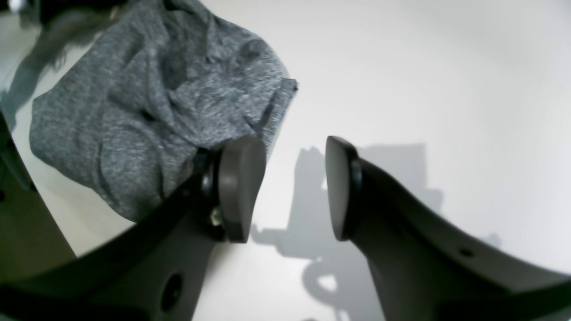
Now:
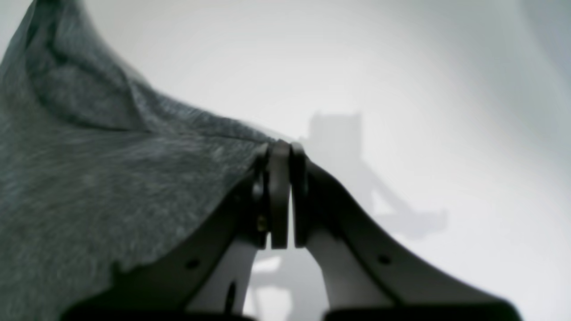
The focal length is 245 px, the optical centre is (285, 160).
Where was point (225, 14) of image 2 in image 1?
out of view
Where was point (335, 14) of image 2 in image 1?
out of view
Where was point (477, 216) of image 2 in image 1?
[531, 57]
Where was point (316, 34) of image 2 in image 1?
out of view
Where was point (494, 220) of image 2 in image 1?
[549, 58]
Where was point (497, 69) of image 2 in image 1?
out of view
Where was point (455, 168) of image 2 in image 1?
[501, 25]
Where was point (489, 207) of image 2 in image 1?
[542, 48]
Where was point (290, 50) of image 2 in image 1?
out of view
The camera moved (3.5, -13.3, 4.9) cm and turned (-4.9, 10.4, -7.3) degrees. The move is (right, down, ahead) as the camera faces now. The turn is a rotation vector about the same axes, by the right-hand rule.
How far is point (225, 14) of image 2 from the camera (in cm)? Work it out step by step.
Same point in image 1: out of view, so can't triangulate
Depth by eye ≈ 22.5 cm
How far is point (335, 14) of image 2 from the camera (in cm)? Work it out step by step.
Same point in image 1: out of view, so can't triangulate
Depth by eye ≈ 23.1 cm
